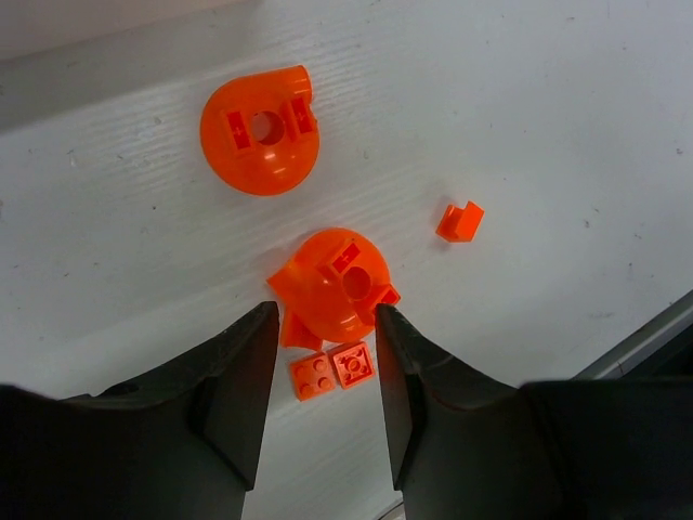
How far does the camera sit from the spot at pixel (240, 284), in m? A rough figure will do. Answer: 0.17 m
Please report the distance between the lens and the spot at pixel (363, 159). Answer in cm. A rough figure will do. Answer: 19 cm
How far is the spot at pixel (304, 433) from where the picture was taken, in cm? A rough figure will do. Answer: 18 cm
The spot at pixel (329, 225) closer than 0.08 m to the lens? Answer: no
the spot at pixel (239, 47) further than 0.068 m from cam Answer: yes
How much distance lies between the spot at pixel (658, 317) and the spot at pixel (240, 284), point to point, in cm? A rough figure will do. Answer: 25 cm
